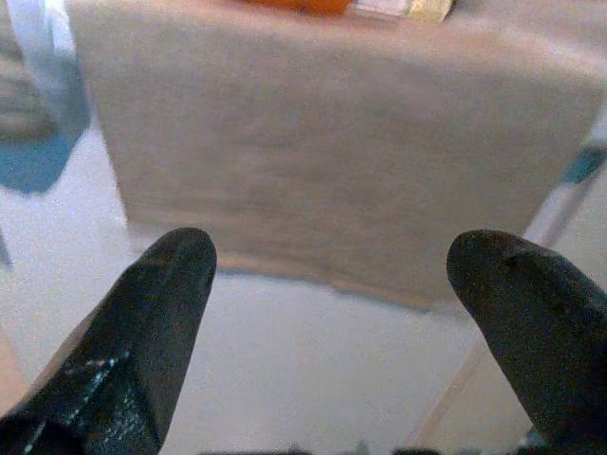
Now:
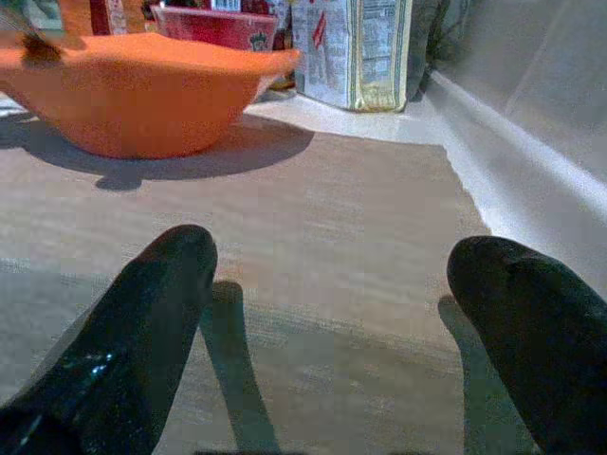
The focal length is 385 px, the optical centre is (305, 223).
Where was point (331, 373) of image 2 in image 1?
[476, 118]
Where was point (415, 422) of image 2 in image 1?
[512, 146]
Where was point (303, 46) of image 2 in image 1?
out of view
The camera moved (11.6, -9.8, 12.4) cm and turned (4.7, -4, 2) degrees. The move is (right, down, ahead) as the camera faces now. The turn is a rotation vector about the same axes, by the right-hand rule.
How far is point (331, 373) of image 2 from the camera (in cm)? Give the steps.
Same point in image 1: (476, 118)
Lens distortion: small
Without the rotation = (476, 118) rotated by (-4.7, 4, -2) degrees = (502, 142)
Parallax in y = 142 - 373 = -231 px
Pixels from centre = 142 - 223 = -81 px
Depth = (focal length * move down - pixels from centre * move ahead) / parallax = (385 * (-9.8) - (-81) * 12.4) / (-231) = (-3773 - (-1004.4)) / (-231) = -2768.6 / (-231) = 12.0 cm
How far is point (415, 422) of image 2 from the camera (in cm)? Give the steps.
Same point in image 1: (512, 146)
Lens distortion: small
Without the rotation = (512, 146) rotated by (-4.7, 4, -2) degrees = (542, 168)
Parallax in y = 168 - 422 = -254 px
Pixels from centre = 168 - 223 = -55 px
Depth = (focal length * move down - pixels from centre * move ahead) / parallax = (385 * (-9.8) - (-55) * 12.4) / (-254) = (-3773 - (-682)) / (-254) = -3091 / (-254) = 12.2 cm
